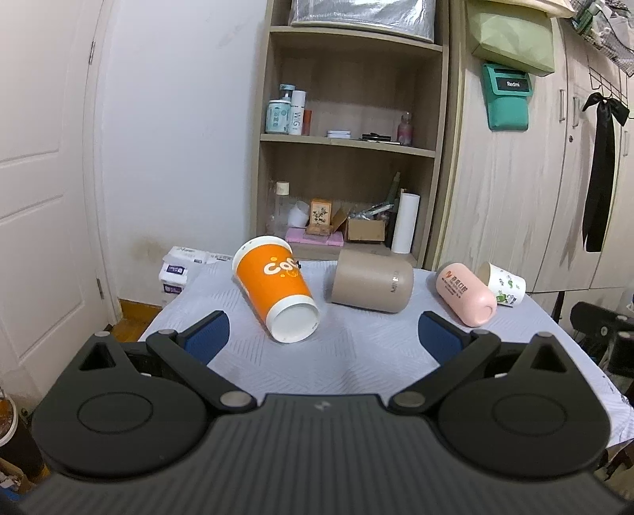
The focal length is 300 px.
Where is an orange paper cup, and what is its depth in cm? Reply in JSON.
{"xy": [273, 289], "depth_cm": 31.7}
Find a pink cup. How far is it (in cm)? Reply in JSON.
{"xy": [464, 293], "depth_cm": 36.8}
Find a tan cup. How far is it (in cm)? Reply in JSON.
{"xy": [369, 281], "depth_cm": 36.7}
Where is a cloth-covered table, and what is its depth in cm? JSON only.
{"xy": [356, 364], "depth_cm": 29.0}
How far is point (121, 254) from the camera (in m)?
1.187
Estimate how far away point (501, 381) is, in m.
0.059
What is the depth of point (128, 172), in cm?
106.0
